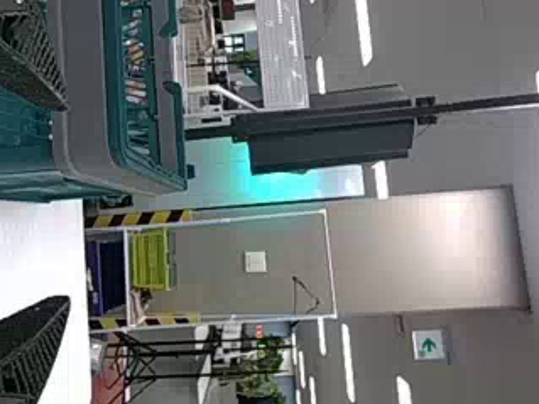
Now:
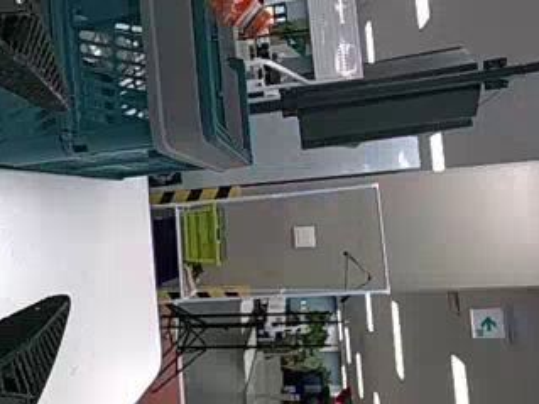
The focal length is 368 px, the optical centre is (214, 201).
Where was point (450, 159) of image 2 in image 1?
[393, 187]
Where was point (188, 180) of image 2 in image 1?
[139, 202]
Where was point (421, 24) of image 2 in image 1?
[365, 61]
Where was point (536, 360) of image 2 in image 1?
[470, 379]
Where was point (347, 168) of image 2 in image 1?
[296, 194]
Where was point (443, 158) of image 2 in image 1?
[386, 186]
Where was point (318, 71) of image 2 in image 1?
[267, 100]
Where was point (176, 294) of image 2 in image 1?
[123, 322]
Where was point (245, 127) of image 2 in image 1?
[180, 151]
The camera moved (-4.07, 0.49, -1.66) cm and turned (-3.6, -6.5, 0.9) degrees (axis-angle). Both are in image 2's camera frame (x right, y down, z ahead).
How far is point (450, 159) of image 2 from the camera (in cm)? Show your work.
In image 1: (393, 187)
Lens distortion: small
Without the rotation = (393, 187) rotated by (3.6, 6.5, -0.9) degrees = (448, 159)
Disparity in x = 448 − 450 = -2 px, too small to triangulate
Depth ≈ 334.9 cm
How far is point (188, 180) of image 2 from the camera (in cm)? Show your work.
In image 1: (139, 202)
Lens distortion: small
Without the rotation = (139, 202) rotated by (3.6, 6.5, -0.9) degrees = (181, 180)
Disparity in x = 181 − 188 = -7 px, too small to triangulate
Depth ≈ 246.1 cm
